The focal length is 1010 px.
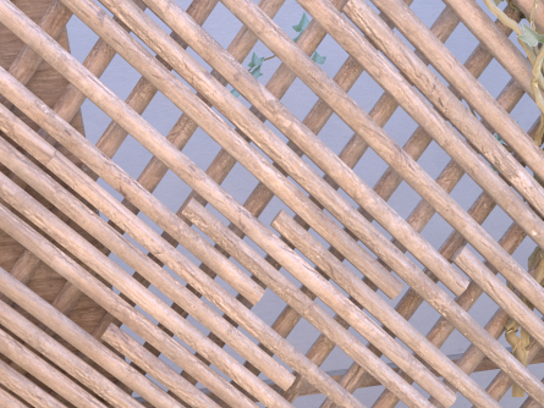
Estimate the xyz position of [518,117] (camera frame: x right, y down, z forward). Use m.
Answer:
(0.73, -0.24, 3.31)

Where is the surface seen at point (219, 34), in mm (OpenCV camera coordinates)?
(-140, -428, 3262)

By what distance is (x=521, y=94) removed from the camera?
1.92 m

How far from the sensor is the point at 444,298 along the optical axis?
1.82m

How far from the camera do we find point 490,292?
1.84 meters

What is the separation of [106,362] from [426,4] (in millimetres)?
1885

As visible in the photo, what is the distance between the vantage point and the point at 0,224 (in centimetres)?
171

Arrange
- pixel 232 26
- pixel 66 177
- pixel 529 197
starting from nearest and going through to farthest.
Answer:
1. pixel 66 177
2. pixel 529 197
3. pixel 232 26

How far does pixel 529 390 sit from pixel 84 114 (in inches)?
70.5

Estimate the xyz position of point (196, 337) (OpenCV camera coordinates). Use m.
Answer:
(-0.13, 0.21, 1.75)

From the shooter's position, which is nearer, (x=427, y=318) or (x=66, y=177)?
(x=66, y=177)

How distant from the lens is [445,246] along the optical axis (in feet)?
6.20

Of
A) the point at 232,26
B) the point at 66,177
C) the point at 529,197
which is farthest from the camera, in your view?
the point at 232,26

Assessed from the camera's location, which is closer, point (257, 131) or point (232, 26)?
point (257, 131)

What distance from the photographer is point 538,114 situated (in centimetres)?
331

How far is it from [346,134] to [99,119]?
2.32ft

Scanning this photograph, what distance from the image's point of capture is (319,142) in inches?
70.7

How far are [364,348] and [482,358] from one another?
25 cm

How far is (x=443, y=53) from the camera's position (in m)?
1.83

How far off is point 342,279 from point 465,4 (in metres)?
0.45

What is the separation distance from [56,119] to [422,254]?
24.2 inches

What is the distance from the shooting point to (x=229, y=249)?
69.6 inches
